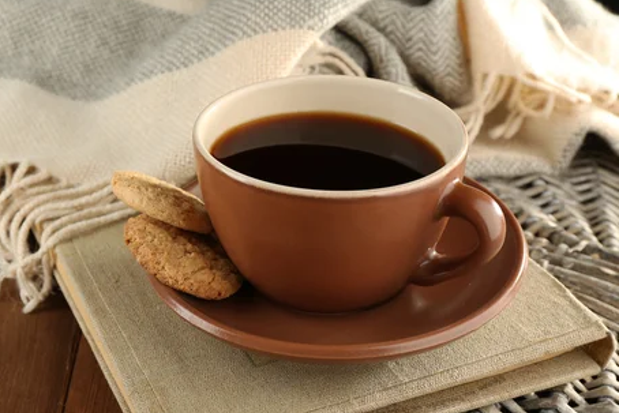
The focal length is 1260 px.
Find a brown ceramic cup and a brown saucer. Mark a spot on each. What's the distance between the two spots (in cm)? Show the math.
Brown ceramic cup: pixel (344, 221), depth ≈ 47.0 cm
Brown saucer: pixel (374, 323), depth ≈ 49.4 cm
Offset across the image ≈ 4.2 cm
Depth offset = 49.4 - 47.0 = 2.4 cm
Distance = √(offset across the image² + depth offset²) = √(4.2² + 2.4²) = 4.8 cm
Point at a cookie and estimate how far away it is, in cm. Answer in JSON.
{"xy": [182, 258], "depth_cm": 50.3}
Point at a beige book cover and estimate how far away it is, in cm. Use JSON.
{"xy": [299, 400], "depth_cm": 47.8}
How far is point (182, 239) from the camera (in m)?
0.515
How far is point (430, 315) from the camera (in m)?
0.492
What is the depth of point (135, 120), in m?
0.660
